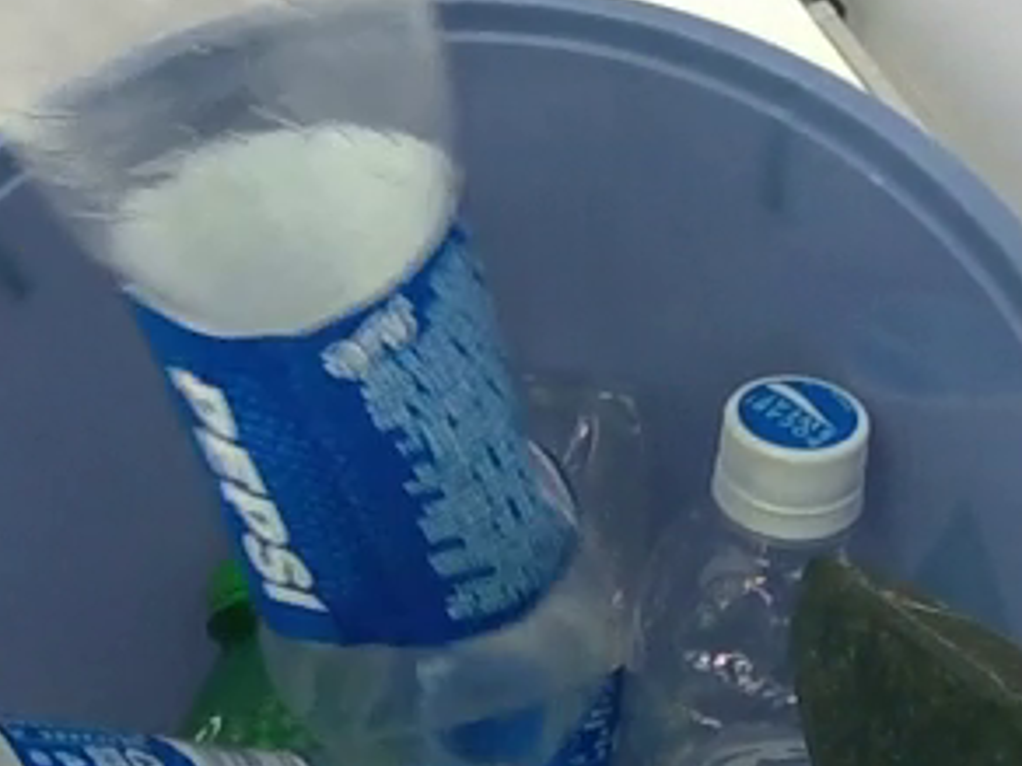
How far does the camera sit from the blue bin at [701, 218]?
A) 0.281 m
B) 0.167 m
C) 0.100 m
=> A
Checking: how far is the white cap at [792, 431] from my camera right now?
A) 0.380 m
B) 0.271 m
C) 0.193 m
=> B
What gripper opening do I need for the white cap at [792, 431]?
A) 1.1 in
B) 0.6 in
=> A
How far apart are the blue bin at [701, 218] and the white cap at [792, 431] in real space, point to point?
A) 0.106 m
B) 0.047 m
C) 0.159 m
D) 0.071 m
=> B
